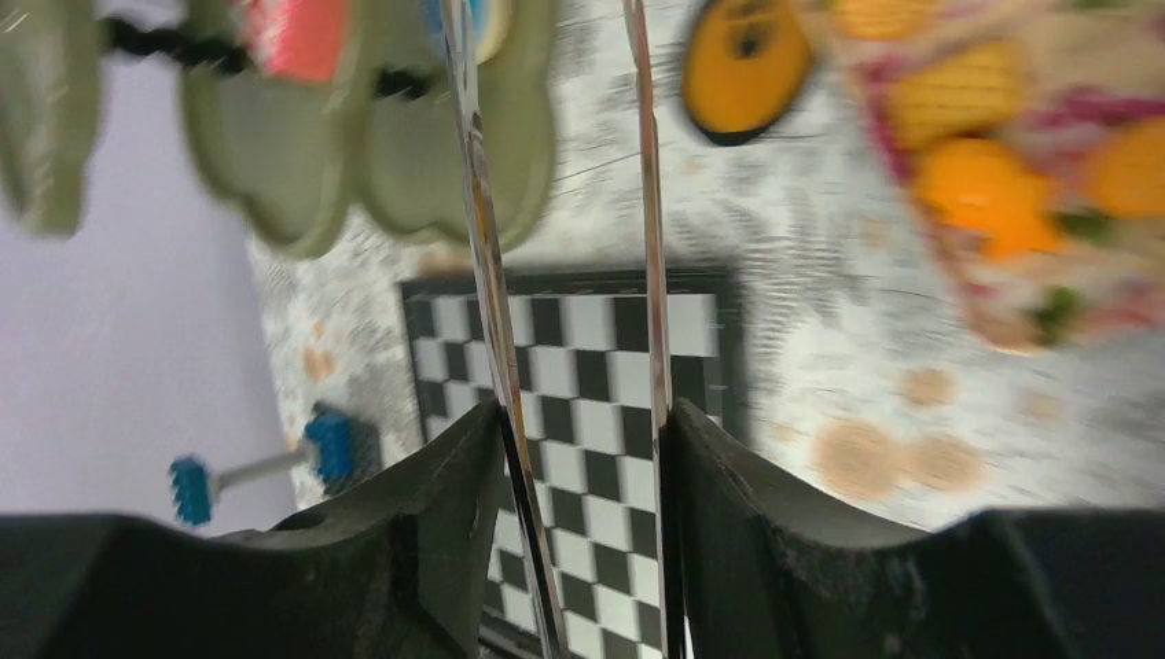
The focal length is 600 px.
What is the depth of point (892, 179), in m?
0.265
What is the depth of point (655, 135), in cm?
34.8
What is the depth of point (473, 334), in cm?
46.7
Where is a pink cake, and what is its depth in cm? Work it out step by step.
Location: (293, 30)
Edges: (245, 42), (342, 42)
Size in pixels = 342 - 245 = 97 px
Actual size ≈ 4.7 cm
Distance from the camera = focal length · actual size / size in pixels = 600 · 4.7 / 97 = 29.1 cm
